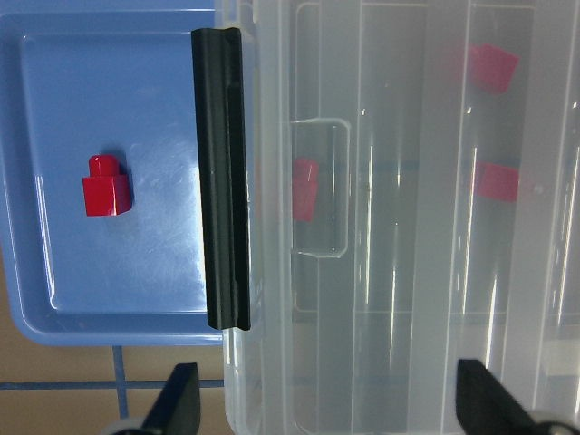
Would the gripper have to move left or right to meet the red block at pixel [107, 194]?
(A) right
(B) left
B
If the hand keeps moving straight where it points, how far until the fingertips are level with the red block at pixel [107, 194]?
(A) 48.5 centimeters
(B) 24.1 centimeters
B
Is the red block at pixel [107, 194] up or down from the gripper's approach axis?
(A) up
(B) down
A
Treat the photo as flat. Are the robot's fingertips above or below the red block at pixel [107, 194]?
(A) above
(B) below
B
